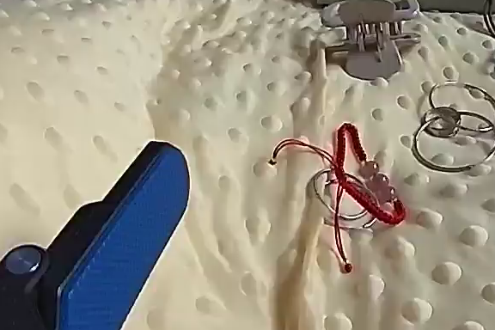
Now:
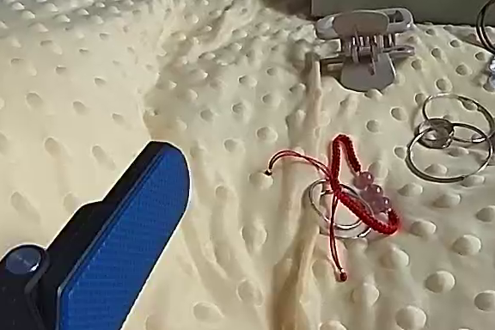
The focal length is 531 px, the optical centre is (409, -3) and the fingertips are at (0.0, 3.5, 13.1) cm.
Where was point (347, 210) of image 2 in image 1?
[352, 200]
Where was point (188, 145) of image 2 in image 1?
[191, 137]
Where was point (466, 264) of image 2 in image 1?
[473, 255]
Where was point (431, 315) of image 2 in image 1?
[438, 308]
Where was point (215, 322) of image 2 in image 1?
[217, 316]
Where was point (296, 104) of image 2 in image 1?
[302, 92]
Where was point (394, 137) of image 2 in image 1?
[400, 125]
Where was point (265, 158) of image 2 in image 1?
[270, 147]
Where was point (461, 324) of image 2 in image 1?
[469, 317]
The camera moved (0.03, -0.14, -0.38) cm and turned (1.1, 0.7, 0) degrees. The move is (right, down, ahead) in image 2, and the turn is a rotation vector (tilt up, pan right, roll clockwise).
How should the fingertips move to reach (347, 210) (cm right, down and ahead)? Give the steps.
Match in image 1: (352, 200)
Lens distortion: too large to triangulate
Depth by eye: about 22.8 cm
Right of the camera: about -2.8 cm
Down from the camera: about 9.8 cm
Offset = (right, down, depth) - fingertips = (-2.8, 9.8, 22.8) - (0.0, 3.5, 13.1) = (-2.8, 6.3, 9.7) cm
Between the fingers? no
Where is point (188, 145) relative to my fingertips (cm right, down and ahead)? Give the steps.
Match in image 1: (191, 137)
Lens distortion: too large to triangulate
Depth by eye: about 22.7 cm
Right of the camera: about -10.4 cm
Down from the camera: about 6.9 cm
Offset = (right, down, depth) - fingertips = (-10.4, 6.9, 22.7) - (0.0, 3.5, 13.1) = (-10.4, 3.4, 9.6) cm
Between the fingers? no
